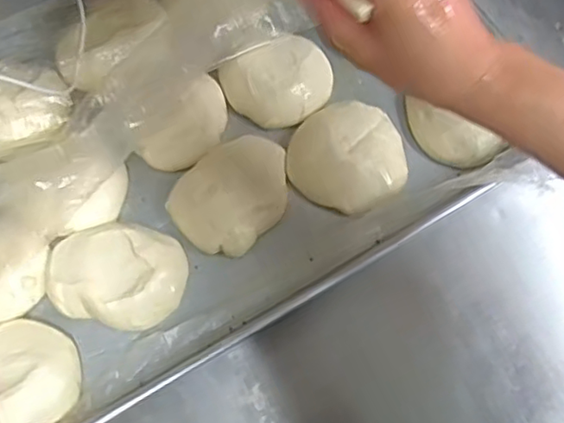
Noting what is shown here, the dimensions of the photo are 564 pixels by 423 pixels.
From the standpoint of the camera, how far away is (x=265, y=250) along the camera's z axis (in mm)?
569

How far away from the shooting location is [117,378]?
0.518 meters

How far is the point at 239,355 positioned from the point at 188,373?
0.045 meters

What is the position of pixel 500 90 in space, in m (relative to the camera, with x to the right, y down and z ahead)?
(0.122, -0.068, 0.344)

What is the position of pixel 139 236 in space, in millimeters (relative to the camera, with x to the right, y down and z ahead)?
(-126, 22, 548)

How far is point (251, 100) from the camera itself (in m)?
0.595

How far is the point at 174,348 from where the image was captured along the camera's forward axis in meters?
0.522

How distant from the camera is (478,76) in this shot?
0.345 m

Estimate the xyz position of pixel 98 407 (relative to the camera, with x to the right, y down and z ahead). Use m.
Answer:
(-0.149, 0.159, 0.507)

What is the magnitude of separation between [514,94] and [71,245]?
15.39 inches

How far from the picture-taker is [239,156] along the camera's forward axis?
0.554 meters

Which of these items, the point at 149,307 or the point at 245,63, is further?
the point at 245,63

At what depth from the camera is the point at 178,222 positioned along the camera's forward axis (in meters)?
0.566

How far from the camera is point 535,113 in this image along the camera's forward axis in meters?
0.339

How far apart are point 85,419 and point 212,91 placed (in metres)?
0.316

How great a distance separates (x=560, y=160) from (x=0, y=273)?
445 mm

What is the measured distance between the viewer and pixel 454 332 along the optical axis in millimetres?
541

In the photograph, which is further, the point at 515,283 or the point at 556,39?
the point at 556,39

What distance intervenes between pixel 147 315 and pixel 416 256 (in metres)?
0.243

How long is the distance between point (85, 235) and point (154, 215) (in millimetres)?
63
